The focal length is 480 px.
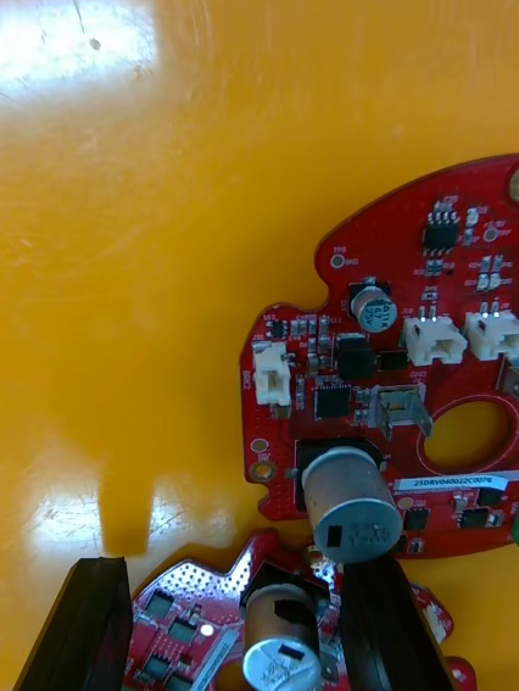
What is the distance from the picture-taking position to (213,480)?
0.10 m

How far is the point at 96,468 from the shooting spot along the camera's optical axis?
0.10 metres

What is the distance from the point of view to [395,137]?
0.274ft

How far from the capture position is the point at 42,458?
98 mm

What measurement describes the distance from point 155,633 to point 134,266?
0.289 ft

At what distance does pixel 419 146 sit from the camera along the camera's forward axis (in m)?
0.08

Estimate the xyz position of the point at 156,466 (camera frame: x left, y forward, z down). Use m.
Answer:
(0.022, 0.101, 0.026)

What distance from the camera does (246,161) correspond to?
0.08 meters

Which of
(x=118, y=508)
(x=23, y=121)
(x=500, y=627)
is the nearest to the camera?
(x=23, y=121)

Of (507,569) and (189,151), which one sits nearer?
(189,151)

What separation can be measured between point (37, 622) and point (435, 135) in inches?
5.41

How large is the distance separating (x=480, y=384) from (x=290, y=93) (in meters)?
0.06

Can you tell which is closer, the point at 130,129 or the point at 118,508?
the point at 130,129

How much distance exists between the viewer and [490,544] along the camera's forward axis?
0.376ft

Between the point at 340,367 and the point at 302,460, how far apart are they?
21 millimetres

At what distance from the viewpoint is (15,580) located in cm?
10.8

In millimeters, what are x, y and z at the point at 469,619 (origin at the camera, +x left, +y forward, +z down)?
(-55, 126, 71)

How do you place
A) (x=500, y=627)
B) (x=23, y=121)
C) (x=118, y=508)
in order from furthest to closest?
1. (x=500, y=627)
2. (x=118, y=508)
3. (x=23, y=121)

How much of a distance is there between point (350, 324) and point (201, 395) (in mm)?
33

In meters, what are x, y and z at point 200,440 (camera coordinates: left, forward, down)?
(0.012, 0.099, 0.020)

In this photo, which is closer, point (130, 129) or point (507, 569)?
point (130, 129)

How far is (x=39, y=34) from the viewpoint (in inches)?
2.88
